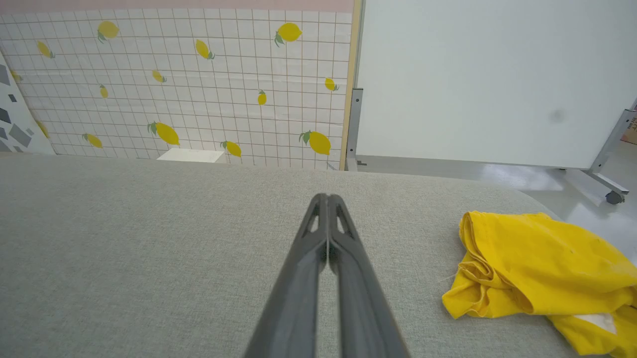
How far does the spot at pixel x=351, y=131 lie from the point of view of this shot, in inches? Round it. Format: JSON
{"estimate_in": 39}
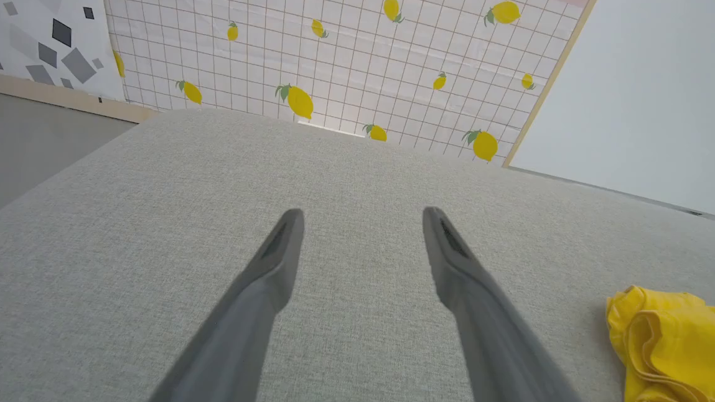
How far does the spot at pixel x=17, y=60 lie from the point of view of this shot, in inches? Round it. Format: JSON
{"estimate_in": 35}
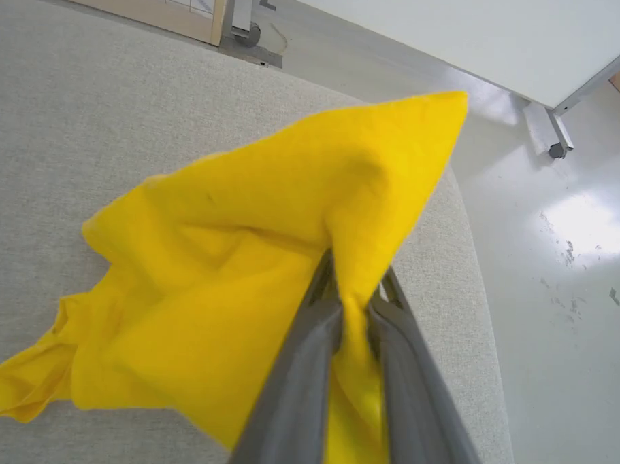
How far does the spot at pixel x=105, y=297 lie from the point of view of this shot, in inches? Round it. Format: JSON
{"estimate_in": 7}
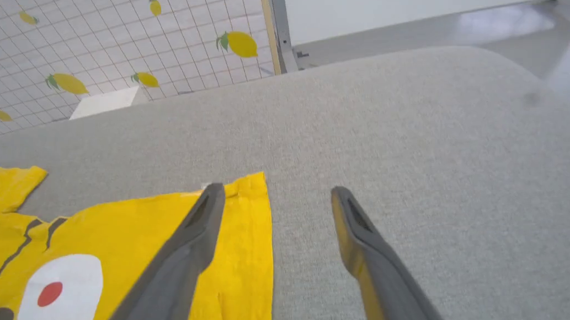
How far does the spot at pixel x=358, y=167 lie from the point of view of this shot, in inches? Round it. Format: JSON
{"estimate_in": 10}
